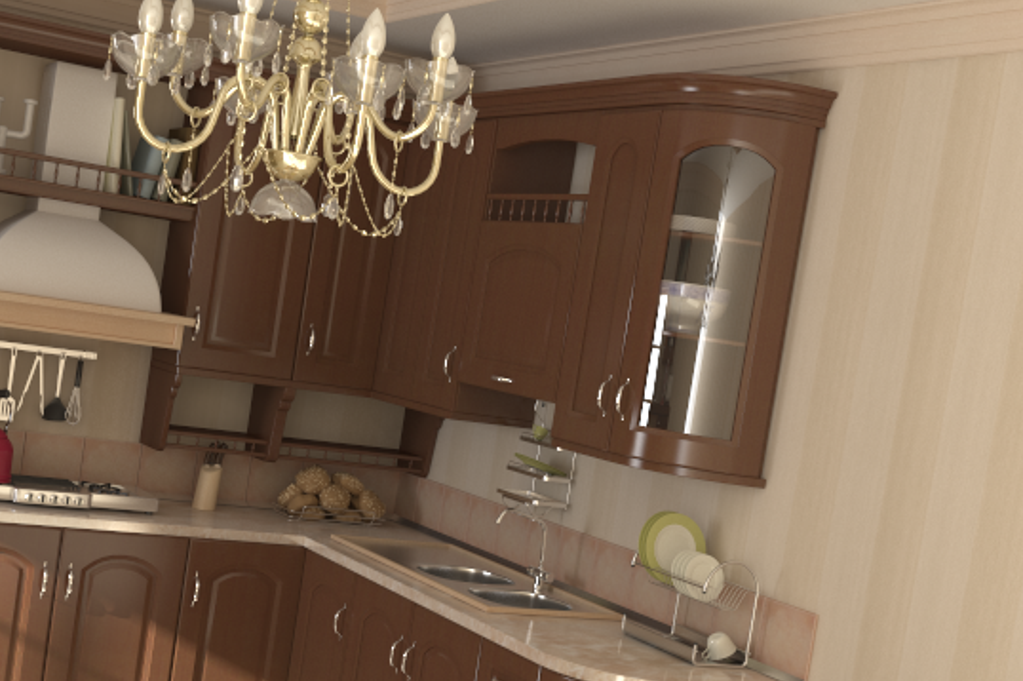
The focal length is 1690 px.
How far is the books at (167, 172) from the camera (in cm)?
557.4
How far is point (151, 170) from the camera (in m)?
5.515
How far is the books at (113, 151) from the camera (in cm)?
549.7
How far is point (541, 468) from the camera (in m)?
5.199
